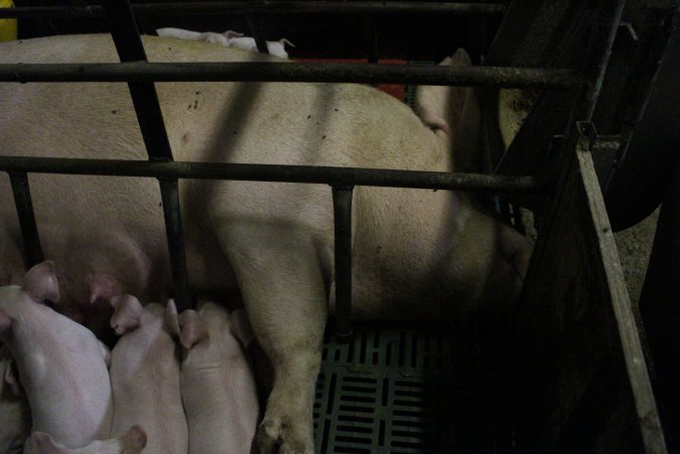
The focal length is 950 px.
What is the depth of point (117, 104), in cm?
165.6
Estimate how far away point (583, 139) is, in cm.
130.3
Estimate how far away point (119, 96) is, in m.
1.67
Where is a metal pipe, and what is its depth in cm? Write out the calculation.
Pixel: (343, 258)
Endpoints: (343, 186), (345, 341)
Size in the image = √((345 - 343)² + (341 - 186)²) = 155 px
True size ≈ 25.0 cm
Distance from the camera = focal length · true size / size in the image = 950 · 25.0 / 155 = 153.2 cm
